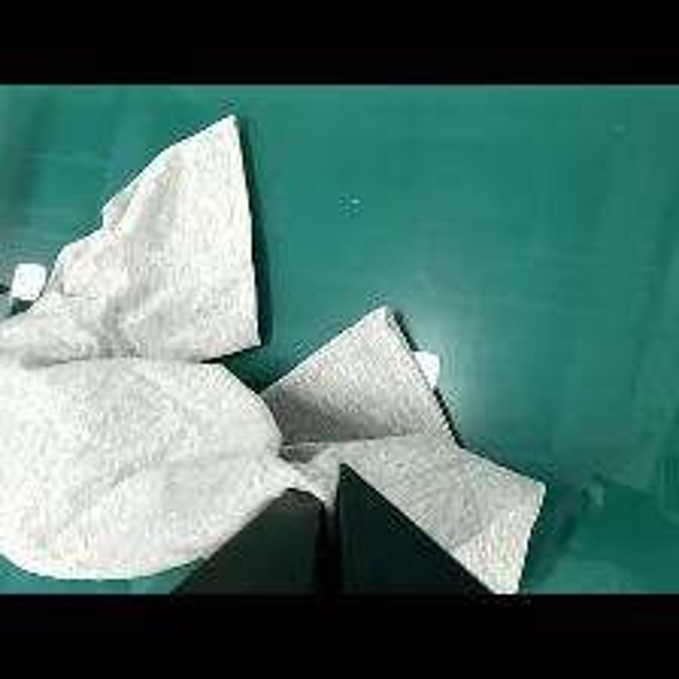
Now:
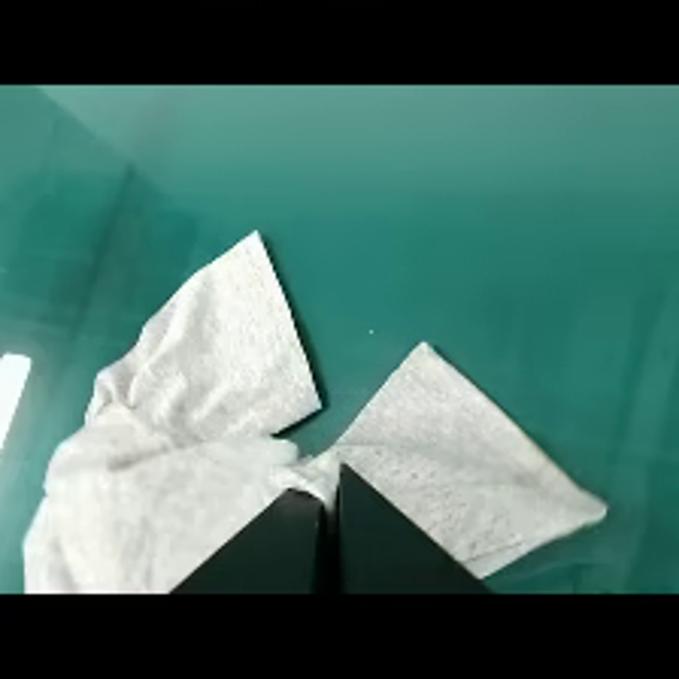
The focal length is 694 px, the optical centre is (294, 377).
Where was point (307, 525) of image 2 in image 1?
on the gripper
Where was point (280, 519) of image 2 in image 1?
on the gripper
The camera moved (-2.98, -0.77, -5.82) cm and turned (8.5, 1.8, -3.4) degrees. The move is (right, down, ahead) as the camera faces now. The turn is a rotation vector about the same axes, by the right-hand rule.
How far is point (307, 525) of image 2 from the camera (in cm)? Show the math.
Match in image 1: it moves with the camera, so can't triangulate
Estimated depth ≈ 13.0 cm
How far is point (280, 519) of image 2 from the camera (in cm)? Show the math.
Match in image 1: it moves with the camera, so can't triangulate
Estimated depth ≈ 13.2 cm
